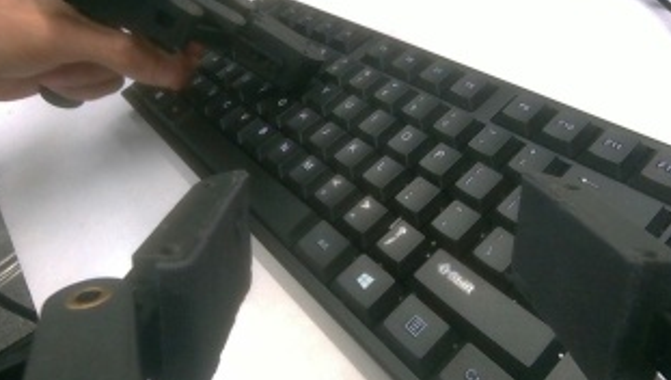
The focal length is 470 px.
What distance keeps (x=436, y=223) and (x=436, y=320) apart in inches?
1.43

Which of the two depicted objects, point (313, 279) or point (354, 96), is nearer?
point (313, 279)

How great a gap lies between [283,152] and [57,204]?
0.149m

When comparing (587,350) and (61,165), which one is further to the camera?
(61,165)

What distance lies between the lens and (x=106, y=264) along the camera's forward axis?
231 mm

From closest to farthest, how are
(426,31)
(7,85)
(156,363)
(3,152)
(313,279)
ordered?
(156,363) → (313,279) → (7,85) → (426,31) → (3,152)

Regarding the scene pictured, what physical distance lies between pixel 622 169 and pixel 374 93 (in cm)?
11.4

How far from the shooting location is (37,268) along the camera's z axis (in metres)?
0.242

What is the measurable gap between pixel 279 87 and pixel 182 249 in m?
0.185

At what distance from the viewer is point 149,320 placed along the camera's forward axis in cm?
6.9

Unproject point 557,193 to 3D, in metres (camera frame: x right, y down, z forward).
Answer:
(0.042, 0.001, 0.087)

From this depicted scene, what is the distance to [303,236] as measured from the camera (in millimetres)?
189

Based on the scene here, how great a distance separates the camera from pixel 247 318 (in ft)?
0.628

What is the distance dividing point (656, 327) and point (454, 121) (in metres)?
0.140

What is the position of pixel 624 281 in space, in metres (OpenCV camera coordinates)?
(0.041, 0.013, 0.067)

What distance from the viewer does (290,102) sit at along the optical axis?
0.241 m

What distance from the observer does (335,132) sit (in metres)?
0.216

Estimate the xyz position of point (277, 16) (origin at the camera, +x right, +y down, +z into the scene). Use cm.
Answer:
(-3.9, -11.7, 31.1)

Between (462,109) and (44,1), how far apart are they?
0.656ft

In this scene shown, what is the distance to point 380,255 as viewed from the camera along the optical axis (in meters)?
0.172

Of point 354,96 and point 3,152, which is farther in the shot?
point 3,152

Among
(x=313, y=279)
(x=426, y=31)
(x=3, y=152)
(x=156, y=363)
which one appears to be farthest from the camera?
(x=3, y=152)

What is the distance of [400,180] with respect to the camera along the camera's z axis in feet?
0.623
